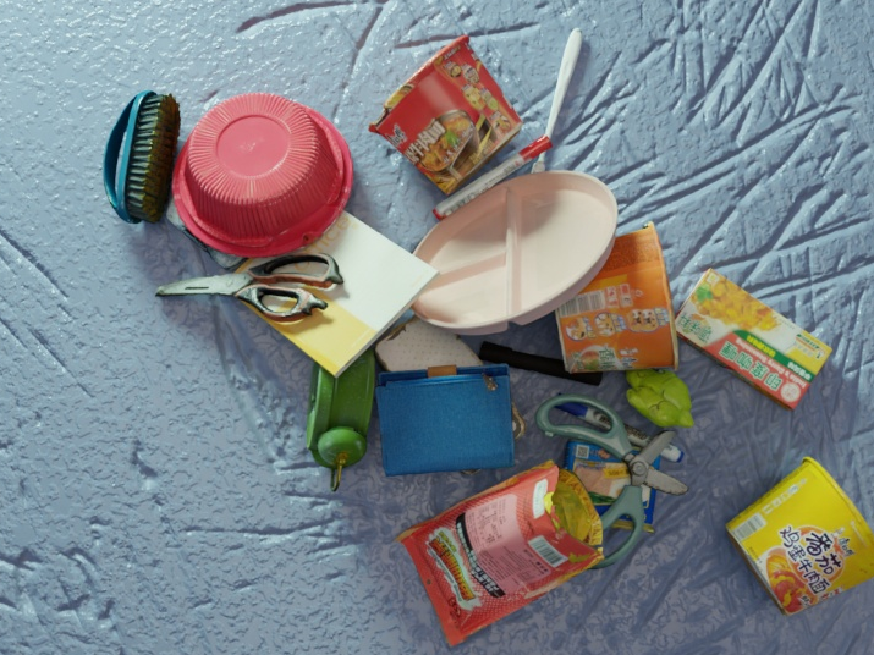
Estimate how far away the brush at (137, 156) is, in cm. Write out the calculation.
Opposite edges: (148, 90), (131, 223)
True size across the view ≈ 14.2 cm
Apparent size = sqrt((148 - 131)^2 + (223 - 90)^2) = 134 px
Focal length ≈ 1120 px
Distance from the camera = focal length * true size / apparent size = 1120 * 14.2 / 134 = 118.7 cm
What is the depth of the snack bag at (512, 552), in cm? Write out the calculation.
Opposite edges: (425, 590), (591, 502)
True size across the view ≈ 18.5 cm
Apparent size = sqrt((591 - 425)^2 + (590 - 502)^2) = 188 px
Distance from the camera = focal length * true size / apparent size = 1120 * 18.5 / 188 = 110.2 cm
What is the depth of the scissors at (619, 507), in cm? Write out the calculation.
Opposite edges: (558, 395), (623, 559)
True size across the view ≈ 17.6 cm
Apparent size = sqrt((623 - 558)^2 + (559 - 395)^2) = 176 px
Distance from the camera = focal length * true size / apparent size = 1120 * 17.6 / 176 = 112.0 cm
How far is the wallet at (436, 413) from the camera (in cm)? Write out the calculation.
Opposite edges: (377, 416), (513, 416)
True size across the view ≈ 13.4 cm
Apparent size = 513 - 377 = 136 px
Distance from the camera = focal length * true size / apparent size = 1120 * 13.4 / 136 = 110.4 cm
